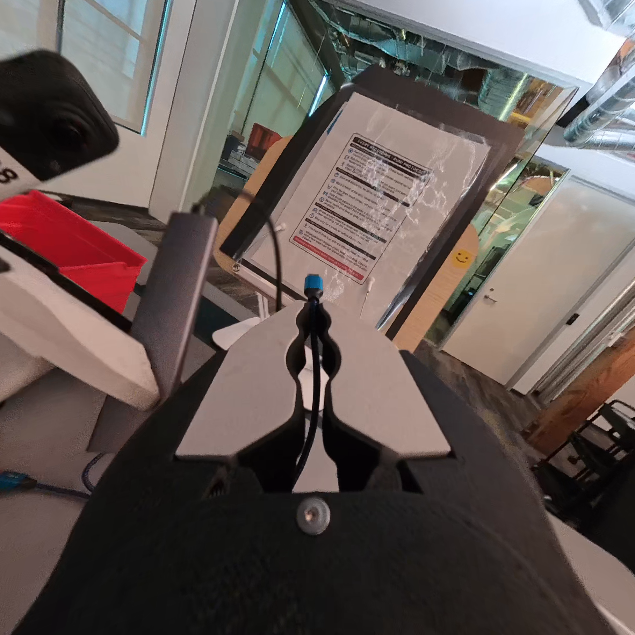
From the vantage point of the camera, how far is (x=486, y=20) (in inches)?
78.98

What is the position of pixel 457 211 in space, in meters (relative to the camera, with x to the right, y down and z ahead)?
(0.181, -0.137, 0.366)

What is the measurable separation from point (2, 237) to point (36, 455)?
0.208 meters

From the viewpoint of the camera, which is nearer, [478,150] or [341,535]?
[341,535]

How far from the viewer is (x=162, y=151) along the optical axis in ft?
9.841

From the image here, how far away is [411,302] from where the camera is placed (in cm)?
37.3

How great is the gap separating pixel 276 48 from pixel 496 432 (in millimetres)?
5081

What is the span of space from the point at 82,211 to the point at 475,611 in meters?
3.329

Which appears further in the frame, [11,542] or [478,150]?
[478,150]

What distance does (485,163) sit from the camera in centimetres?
35.8

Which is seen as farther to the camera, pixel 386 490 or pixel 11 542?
pixel 11 542

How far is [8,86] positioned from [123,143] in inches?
134.25

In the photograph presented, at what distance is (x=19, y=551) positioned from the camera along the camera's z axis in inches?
7.19

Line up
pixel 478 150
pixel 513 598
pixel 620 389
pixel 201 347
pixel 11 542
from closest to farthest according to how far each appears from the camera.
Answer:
1. pixel 513 598
2. pixel 11 542
3. pixel 478 150
4. pixel 201 347
5. pixel 620 389

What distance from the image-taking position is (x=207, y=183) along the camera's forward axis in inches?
130.22

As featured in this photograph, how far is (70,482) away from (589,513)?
88.9cm

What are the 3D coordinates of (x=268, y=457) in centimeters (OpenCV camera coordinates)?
(-1.2, 3.4, 6.9)

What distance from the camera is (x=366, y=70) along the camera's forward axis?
1.619 ft

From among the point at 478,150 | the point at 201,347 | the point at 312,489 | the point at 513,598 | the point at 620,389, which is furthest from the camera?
the point at 620,389

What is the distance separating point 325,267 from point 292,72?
202.48 inches

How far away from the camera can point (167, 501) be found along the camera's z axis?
56mm

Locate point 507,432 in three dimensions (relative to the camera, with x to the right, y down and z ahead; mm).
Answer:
(1682, 1020, 2488)

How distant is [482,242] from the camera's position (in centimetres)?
425.3
